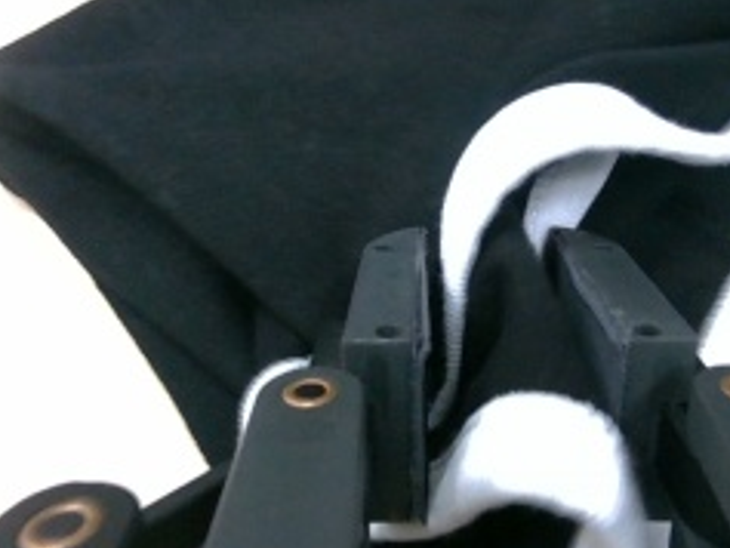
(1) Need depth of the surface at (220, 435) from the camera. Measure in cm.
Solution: 12.1 centimetres
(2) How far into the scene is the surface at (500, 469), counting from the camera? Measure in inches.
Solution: 3.1 inches
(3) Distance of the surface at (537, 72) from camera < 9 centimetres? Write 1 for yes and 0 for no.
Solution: 0
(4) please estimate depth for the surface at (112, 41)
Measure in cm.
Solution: 16.9 centimetres
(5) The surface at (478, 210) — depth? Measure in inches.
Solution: 4.3 inches
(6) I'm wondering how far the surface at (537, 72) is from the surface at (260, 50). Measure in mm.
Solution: 68 millimetres
